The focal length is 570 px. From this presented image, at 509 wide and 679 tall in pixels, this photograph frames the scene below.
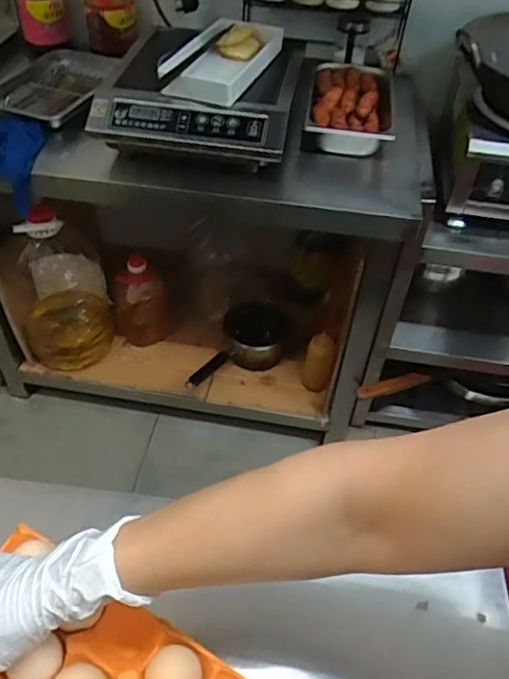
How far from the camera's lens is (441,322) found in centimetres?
149.3

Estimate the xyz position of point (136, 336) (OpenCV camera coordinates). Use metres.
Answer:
(-0.329, -0.008, 1.590)

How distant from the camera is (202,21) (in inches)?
49.22

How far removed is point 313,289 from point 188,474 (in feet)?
2.08

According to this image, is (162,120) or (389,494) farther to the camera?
(162,120)

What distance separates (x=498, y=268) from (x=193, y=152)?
614 mm

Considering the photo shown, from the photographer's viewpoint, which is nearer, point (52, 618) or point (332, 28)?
point (52, 618)

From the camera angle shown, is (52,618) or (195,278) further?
(195,278)

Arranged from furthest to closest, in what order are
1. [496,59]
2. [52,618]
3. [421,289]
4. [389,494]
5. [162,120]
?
[421,289] → [496,59] → [162,120] → [52,618] → [389,494]

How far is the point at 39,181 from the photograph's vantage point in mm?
1038

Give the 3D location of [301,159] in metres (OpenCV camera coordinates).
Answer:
(0.085, -0.330, 1.060)

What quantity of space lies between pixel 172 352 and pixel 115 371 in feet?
0.53

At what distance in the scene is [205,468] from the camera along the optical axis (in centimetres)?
144.6

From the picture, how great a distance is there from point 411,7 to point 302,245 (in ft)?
1.92

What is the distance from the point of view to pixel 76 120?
1057 mm

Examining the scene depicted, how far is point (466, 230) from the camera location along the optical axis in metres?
1.15

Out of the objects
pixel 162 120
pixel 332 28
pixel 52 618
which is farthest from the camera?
pixel 332 28

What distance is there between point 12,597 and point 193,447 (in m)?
1.10

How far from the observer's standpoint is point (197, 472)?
1.44 metres

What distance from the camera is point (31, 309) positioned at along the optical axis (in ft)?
4.72

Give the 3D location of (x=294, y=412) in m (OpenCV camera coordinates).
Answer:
(0.099, 0.183, 1.433)

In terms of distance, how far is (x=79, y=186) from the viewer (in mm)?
1018

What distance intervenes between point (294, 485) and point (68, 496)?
1.061 ft
